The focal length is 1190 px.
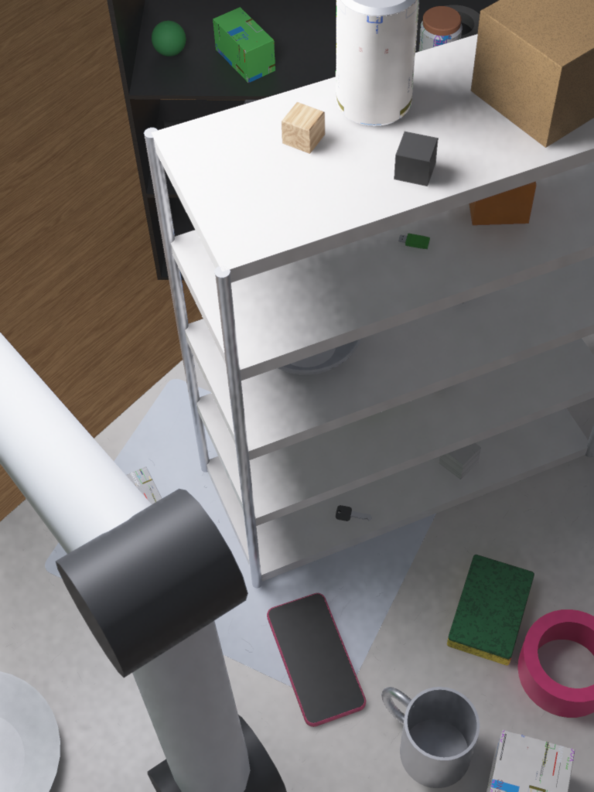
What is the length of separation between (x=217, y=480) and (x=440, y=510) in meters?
0.273

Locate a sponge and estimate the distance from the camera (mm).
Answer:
[490,609], 1344 mm

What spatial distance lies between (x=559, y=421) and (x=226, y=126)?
0.661m

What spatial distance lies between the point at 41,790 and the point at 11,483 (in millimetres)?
1240

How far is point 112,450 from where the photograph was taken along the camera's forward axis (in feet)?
4.940

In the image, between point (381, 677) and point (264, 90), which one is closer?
point (381, 677)

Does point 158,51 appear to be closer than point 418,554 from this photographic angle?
No

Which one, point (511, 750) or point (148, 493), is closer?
point (511, 750)

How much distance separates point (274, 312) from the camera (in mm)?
1086

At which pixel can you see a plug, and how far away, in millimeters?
(415,240), 1126 millimeters

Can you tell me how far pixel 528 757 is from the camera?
119.9cm

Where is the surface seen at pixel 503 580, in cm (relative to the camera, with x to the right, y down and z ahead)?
(23.7, 21.1, 136.4)

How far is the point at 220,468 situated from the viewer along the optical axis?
1467 mm

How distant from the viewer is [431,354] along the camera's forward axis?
1.223m

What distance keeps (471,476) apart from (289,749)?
39.5cm

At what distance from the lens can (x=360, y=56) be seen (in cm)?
96.6

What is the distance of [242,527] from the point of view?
55.88 inches

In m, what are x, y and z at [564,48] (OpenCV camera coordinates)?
(0.214, -0.277, 0.951)

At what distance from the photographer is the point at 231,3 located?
2426 millimetres
